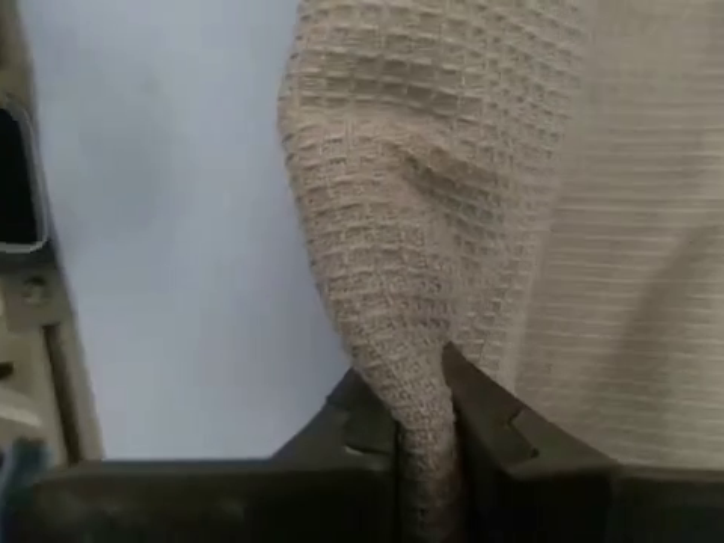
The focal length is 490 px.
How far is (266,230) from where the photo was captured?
0.427 ft

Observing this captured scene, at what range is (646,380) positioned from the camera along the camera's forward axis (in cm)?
11.2

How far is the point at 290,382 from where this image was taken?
12.9 cm

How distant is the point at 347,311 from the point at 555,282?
5.9 cm

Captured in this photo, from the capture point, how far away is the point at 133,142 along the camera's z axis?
0.136m

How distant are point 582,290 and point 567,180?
0.027m

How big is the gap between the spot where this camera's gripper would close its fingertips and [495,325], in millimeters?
20

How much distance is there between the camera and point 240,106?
0.131m

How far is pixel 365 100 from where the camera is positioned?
96 millimetres

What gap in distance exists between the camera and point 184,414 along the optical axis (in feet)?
0.438

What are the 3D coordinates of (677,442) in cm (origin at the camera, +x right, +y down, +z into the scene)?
(7.3, 4.0, 11.1)

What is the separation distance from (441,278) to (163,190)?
0.084 meters

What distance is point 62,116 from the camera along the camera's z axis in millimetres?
140

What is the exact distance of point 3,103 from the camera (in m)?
0.139

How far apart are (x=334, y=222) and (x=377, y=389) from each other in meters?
0.030

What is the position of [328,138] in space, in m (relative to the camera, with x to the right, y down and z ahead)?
(-0.006, -0.025, 0.092)

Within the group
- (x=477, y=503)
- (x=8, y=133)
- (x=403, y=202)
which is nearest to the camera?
(x=477, y=503)

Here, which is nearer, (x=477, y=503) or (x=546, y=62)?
(x=477, y=503)

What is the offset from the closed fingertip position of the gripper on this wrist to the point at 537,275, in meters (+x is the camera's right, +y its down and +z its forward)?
(0.030, -0.018, 0.009)

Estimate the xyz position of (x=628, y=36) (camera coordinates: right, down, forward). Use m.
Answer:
(0.063, -0.055, 0.114)

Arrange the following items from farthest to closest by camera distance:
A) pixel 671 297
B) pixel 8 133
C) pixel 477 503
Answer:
pixel 8 133 → pixel 671 297 → pixel 477 503

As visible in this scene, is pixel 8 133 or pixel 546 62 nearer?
pixel 546 62

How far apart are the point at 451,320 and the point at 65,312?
0.110 metres

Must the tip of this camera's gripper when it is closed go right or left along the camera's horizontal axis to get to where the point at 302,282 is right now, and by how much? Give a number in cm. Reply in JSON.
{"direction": "left", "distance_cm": 2.8}

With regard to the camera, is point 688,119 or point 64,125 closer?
point 688,119

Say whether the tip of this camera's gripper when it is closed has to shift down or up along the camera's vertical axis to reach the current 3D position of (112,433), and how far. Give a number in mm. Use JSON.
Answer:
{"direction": "down", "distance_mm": 26}

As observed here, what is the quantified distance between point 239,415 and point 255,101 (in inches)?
3.30
